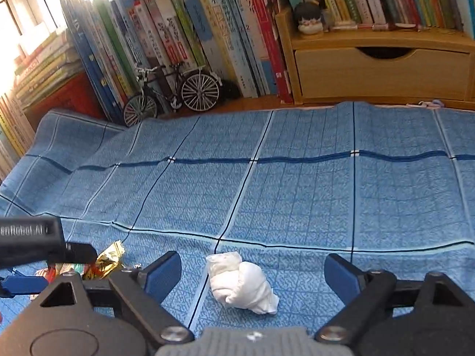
closer to camera: the small model bicycle or the soft tissue wad? Use a full sentence.
Measured from the camera, the closer of the small model bicycle and the soft tissue wad is the soft tissue wad.
